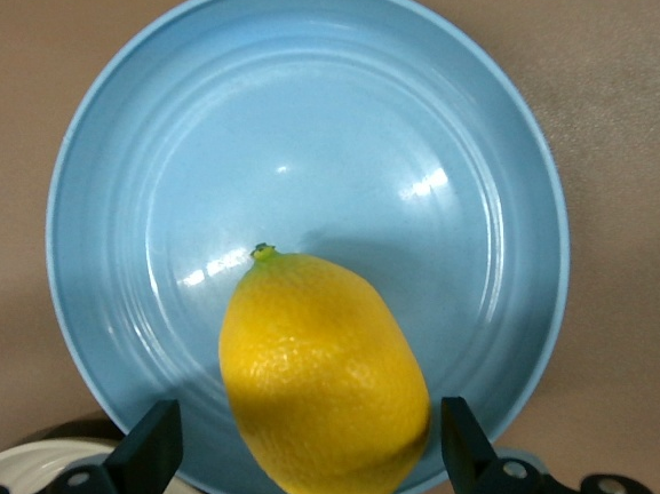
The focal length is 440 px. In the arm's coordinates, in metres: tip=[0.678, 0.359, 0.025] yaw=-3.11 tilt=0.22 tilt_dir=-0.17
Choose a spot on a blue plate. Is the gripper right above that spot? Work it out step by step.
Blue plate: at (304, 114)
Going straight down, the gripper lands at: (311, 403)
Error right in the picture ≈ -0.006 m
Error up in the picture ≈ 0.109 m
Picture right, in the arm's axes = (cos(yaw), sin(yaw)) = (cos(-3.11), sin(-3.11)) = (-1.000, -0.032)
Picture up, in the arm's axes = (-sin(yaw), cos(yaw)) = (0.032, -1.000)
Move = error right · picture right + error up · picture up = -0.006 · (-1.000, -0.032) + 0.109 · (0.032, -1.000) = (0.009, -0.109) m
Goal = tip + move = (0.678, 0.359) + (0.009, -0.109) = (0.687, 0.250) m
Length of the move = √(0.009² + (-0.109)²) = 0.109 m
Lined up (within 0.02 m)? 0.109 ≥ 0.02, so no
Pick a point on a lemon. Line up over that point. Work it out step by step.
Lemon: at (324, 383)
Going straight down, the gripper lands at: (311, 403)
Error right in the picture ≈ 0.015 m
Error up in the picture ≈ 0.024 m
Picture right, in the arm's axes = (cos(yaw), sin(yaw)) = (cos(-3.11), sin(-3.11)) = (-1.000, -0.032)
Picture up, in the arm's axes = (-sin(yaw), cos(yaw)) = (0.032, -1.000)
Move = error right · picture right + error up · picture up = 0.015 · (-1.000, -0.032) + 0.024 · (0.032, -1.000) = (-0.014, -0.024) m
Goal = tip + move = (0.678, 0.359) + (-0.014, -0.024) = (0.664, 0.335) m
Length of the move = √((-0.014)² + (-0.024)²) = 0.028 m
Already lined up (within 0.02 m)? 0.028 ≥ 0.02, so no
